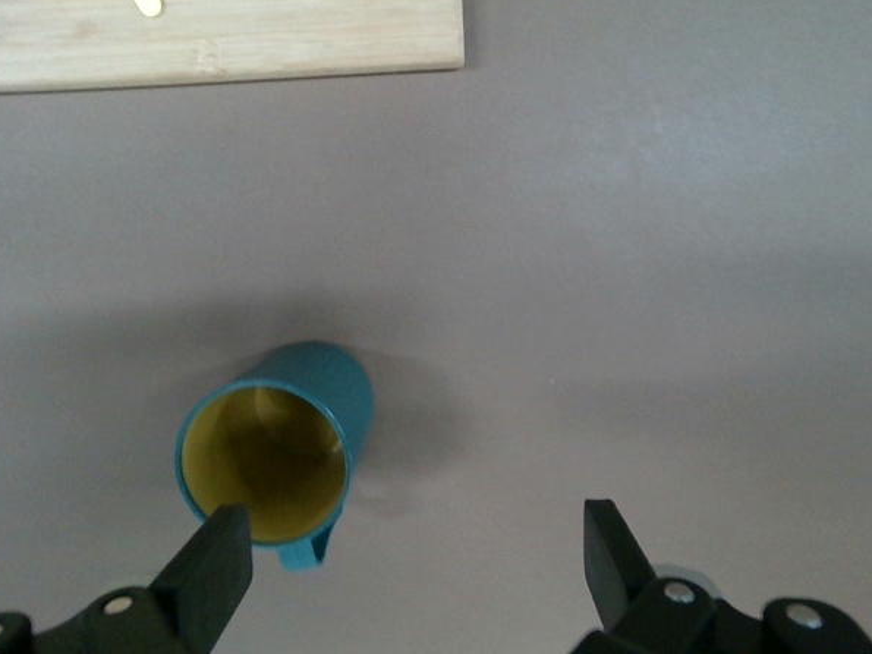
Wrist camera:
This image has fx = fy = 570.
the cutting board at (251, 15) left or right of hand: left
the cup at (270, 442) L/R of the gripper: left
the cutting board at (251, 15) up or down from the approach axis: up
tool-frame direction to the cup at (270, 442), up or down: down
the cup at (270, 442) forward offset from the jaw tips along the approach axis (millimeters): 178
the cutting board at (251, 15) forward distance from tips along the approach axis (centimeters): 16.2
